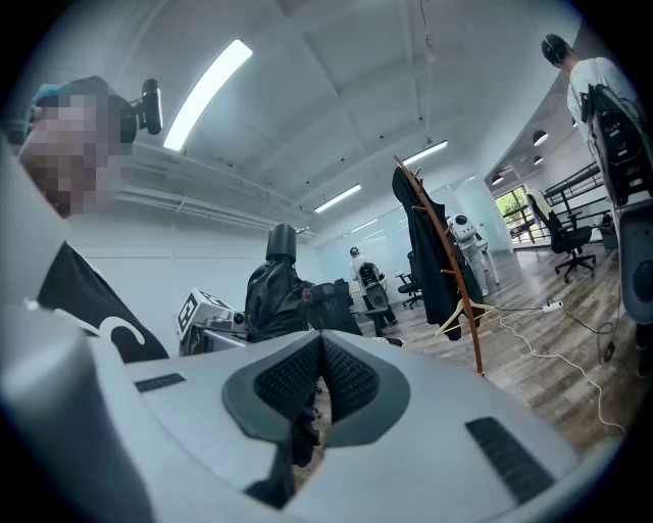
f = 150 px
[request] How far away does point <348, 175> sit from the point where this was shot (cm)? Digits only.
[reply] 380.2
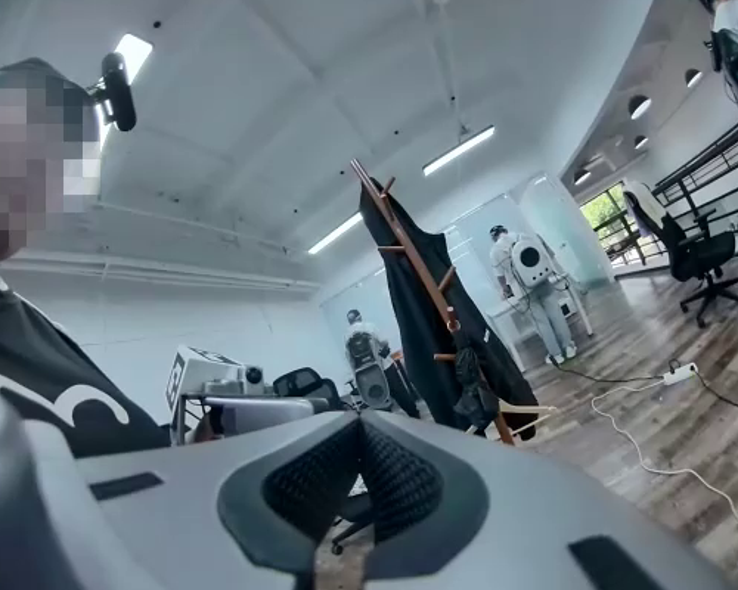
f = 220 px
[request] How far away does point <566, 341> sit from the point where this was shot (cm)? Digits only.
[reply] 187.0
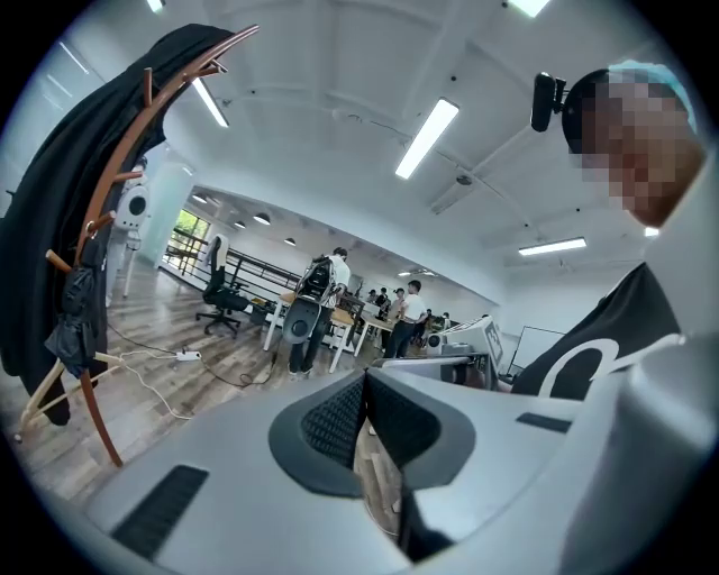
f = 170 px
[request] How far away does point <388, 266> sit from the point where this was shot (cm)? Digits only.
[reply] 444.2
